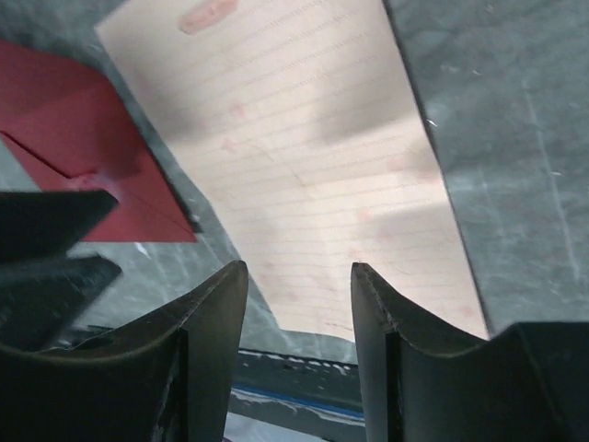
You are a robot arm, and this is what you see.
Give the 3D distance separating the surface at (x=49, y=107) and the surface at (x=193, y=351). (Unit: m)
0.248 metres

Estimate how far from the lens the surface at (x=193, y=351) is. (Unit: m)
Roughly 0.085 metres from the viewpoint.

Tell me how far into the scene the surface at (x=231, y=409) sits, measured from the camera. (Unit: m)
Looks like 0.450 metres.

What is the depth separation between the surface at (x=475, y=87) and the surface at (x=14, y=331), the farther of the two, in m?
Something like 0.032 metres.

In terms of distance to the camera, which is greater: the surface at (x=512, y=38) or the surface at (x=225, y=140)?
It would be the surface at (x=225, y=140).

